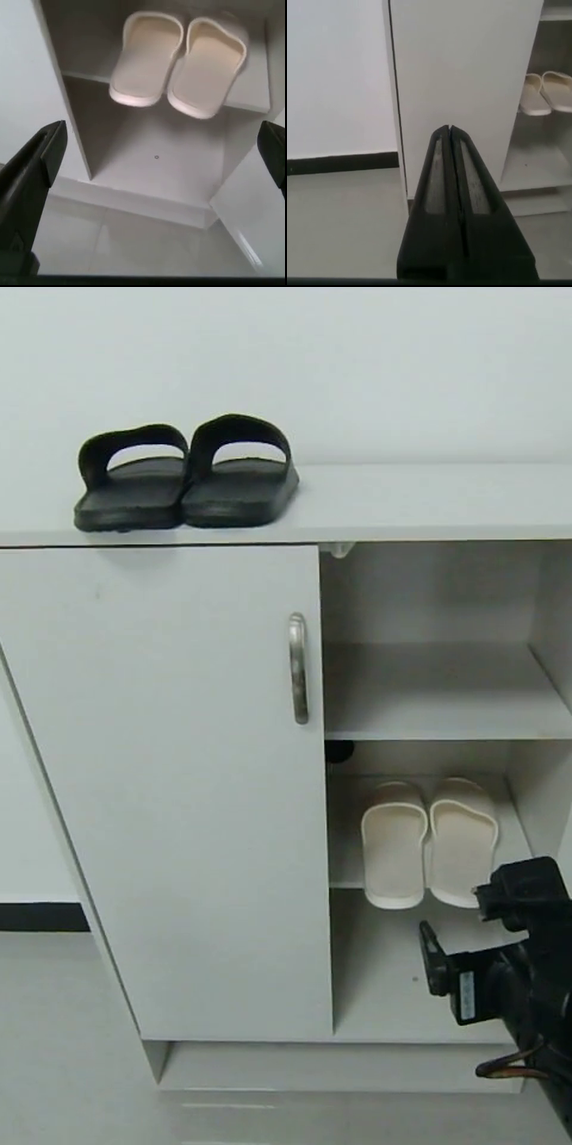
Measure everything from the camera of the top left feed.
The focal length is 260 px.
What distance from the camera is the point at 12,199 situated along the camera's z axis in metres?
0.077

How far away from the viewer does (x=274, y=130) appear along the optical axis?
0.367 feet

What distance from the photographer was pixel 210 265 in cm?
48.4

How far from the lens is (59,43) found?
37.0 cm

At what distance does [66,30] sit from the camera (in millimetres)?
384

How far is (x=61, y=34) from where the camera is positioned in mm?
380

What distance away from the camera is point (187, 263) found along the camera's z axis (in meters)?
0.485

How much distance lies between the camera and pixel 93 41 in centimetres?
37.1
